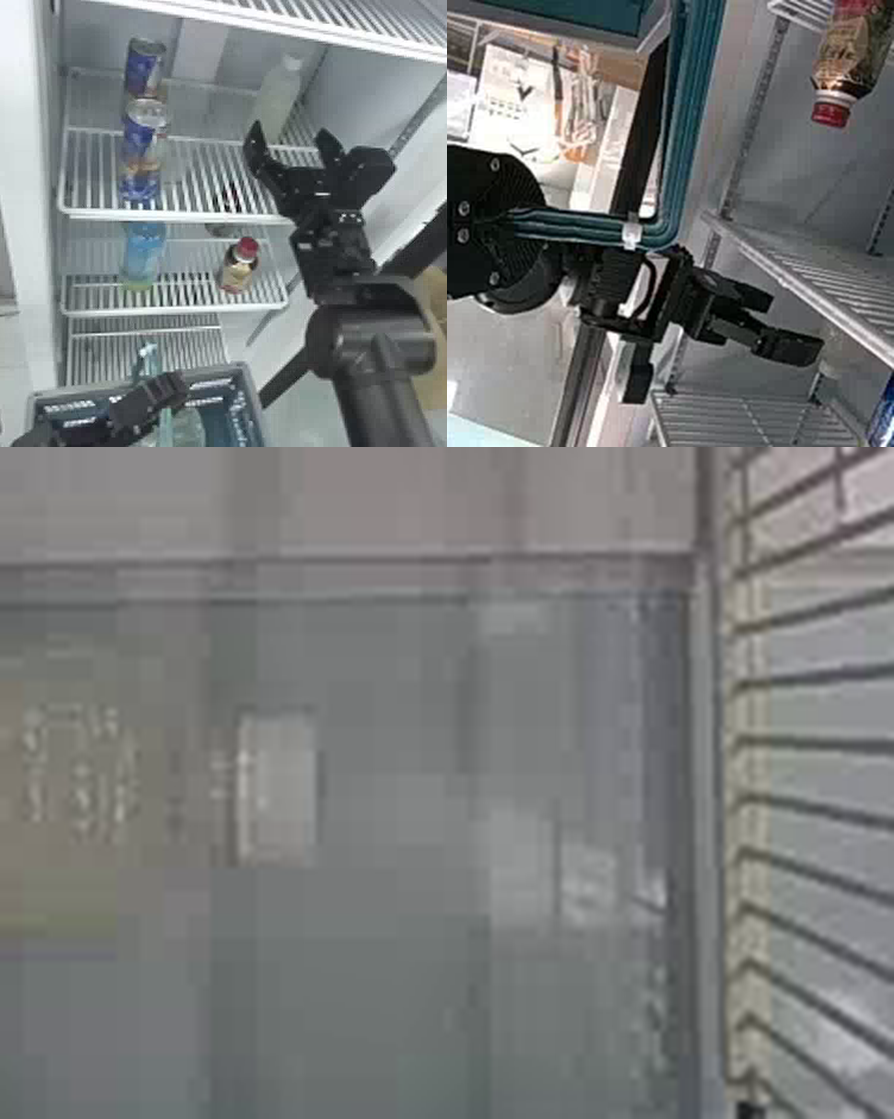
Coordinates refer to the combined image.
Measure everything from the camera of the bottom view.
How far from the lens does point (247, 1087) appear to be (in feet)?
1.39

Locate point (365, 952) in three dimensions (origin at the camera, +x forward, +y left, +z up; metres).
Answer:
(0.425, 0.028, -0.056)

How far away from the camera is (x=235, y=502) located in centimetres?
39.5

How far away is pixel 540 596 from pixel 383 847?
0.322 ft

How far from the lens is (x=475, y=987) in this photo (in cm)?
42.9

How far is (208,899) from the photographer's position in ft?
1.38

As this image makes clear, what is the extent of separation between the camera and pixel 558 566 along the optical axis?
0.41m

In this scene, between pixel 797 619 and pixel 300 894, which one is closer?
pixel 797 619

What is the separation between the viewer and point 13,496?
391mm

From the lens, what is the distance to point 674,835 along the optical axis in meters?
0.43

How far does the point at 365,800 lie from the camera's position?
0.42 metres

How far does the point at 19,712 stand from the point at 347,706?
7.28 inches

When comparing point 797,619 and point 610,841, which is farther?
point 610,841

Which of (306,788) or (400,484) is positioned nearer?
(306,788)

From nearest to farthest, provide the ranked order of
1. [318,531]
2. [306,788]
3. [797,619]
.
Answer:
[306,788] < [797,619] < [318,531]

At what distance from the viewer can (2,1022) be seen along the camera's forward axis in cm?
41.4

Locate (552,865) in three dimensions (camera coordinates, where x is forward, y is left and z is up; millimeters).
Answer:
(428, -34, -27)

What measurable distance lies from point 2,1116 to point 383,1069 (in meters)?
0.13

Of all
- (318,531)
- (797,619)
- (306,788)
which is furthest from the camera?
(318,531)

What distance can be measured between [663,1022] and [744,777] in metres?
0.09

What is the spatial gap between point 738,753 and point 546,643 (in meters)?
0.07

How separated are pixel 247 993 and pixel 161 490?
167mm

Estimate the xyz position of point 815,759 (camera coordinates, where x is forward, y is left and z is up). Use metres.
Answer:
(0.428, -0.120, 0.008)
